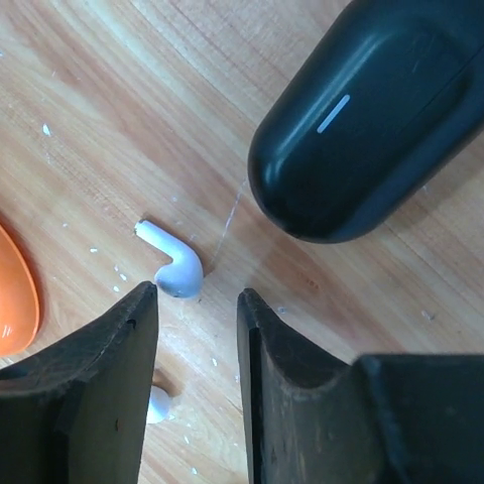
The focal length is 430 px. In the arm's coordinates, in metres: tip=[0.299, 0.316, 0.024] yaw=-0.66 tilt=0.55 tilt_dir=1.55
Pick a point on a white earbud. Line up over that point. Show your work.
White earbud: pixel (180, 274)
Where the gripper would land: (199, 287)
Offset right in the image ≈ -0.007 m
Offset up in the image ≈ 0.004 m
Image right, in the arm's axes = (cos(yaw), sin(yaw)) = (cos(-0.66), sin(-0.66)) = (0.790, -0.613)
Image up, in the arm's axes = (-sin(yaw), cos(yaw)) = (0.613, 0.790)
Move = offset right * image right + offset up * image up = -0.007 * (0.790, -0.613) + 0.004 * (0.613, 0.790) = (-0.003, 0.007) m
New position = tip + move = (0.299, 0.316) + (-0.003, 0.007) = (0.296, 0.323) m
Distance to move = sqrt((-0.003)^2 + 0.007^2) = 0.008 m
Lined up already (within 0.02 m)? 0.008 < 0.02, so yes
